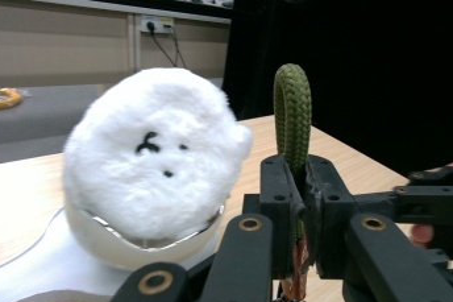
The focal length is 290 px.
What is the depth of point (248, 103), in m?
1.518
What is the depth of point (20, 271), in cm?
23.8
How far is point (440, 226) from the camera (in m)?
0.175
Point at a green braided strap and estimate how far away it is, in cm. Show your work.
Location: (291, 87)
Edges: (293, 63), (293, 174)
Apparent span = 174 − 63 = 111 px
Actual span ≈ 3.8 cm
Depth = focal length × actual span ÷ apparent span = 290 × 3.8 ÷ 111 = 9.9 cm
